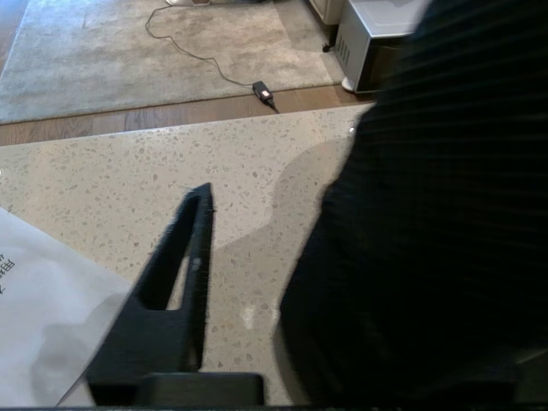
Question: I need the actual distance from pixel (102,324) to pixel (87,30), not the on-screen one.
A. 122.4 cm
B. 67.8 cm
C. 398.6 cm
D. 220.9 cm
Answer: D. 220.9 cm

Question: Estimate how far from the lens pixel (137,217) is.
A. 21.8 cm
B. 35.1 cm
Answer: A. 21.8 cm

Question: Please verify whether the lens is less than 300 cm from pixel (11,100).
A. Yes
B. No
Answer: A. Yes

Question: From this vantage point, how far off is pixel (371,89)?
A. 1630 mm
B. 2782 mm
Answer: A. 1630 mm

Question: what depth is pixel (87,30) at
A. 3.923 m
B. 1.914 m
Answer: B. 1.914 m

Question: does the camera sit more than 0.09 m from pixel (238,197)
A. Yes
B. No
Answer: A. Yes

